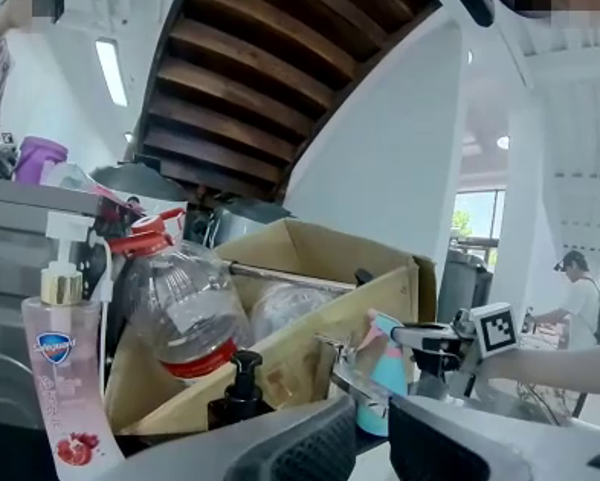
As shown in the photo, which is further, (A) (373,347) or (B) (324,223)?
(B) (324,223)

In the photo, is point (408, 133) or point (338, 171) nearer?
point (408, 133)

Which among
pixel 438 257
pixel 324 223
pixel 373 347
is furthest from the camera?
pixel 324 223

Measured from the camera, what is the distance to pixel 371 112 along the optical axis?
4.787 ft

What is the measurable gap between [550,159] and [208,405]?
3.370 metres

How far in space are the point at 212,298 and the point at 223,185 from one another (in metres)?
1.842

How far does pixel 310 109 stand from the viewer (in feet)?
5.525

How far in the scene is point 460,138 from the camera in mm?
877

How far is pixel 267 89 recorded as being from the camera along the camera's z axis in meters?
1.583

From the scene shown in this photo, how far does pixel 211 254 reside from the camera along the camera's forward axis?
1.799ft

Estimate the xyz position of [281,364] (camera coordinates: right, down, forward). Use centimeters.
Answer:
(-3.3, 17.3, 30.3)

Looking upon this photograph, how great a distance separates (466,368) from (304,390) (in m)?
0.254

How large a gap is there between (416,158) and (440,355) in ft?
3.323

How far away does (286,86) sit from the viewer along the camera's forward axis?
1496 millimetres

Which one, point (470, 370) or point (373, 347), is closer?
point (470, 370)

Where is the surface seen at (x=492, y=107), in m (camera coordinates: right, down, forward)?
(1.633, -1.344, 1.563)

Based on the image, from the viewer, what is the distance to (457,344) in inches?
10.09

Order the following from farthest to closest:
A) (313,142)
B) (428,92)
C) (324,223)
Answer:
(313,142) > (324,223) > (428,92)

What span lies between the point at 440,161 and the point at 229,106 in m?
1.451

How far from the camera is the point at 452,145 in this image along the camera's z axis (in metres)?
0.852

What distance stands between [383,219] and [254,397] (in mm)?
1036

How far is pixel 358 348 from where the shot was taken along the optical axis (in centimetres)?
34.0

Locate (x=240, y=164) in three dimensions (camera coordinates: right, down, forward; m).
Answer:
(-0.512, -0.645, 2.019)
